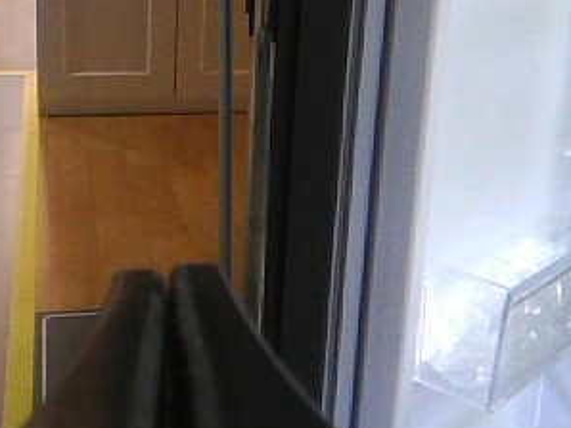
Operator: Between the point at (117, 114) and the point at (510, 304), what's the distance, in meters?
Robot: It comes to 2.965 m.
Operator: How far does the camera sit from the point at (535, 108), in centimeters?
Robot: It's roughly 74.9 cm from the lens.
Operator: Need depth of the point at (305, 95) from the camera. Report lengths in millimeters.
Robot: About 590 mm from the camera.
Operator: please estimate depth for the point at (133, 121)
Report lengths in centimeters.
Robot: Approximately 336.5 cm.
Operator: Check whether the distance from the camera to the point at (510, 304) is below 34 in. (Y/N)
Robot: Y.
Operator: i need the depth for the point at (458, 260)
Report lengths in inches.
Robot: It's roughly 28.0 in from the lens.
